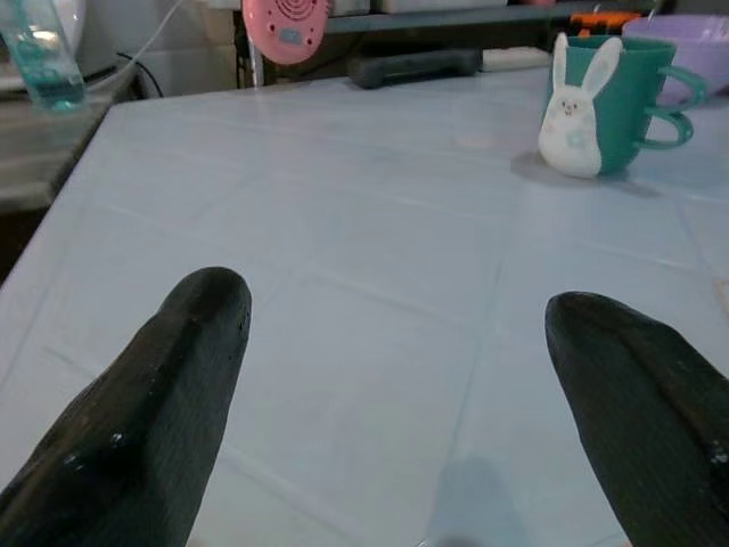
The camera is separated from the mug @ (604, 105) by 316 millimeters.
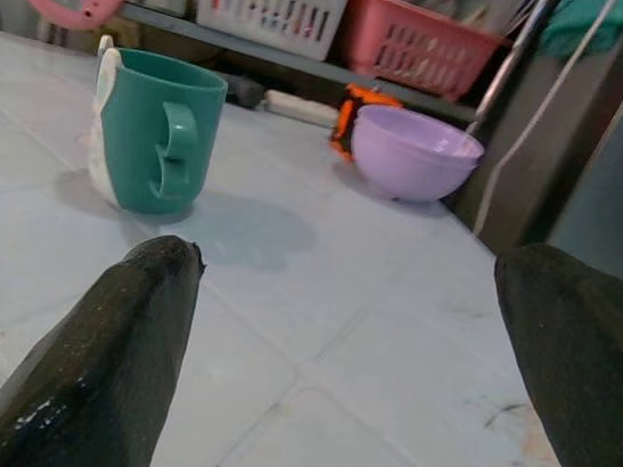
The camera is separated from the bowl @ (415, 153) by 465 millimeters.
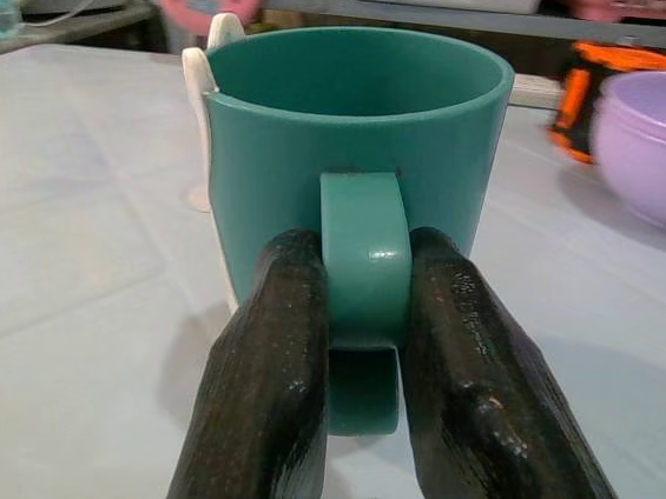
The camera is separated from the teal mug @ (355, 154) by 92 millimeters.
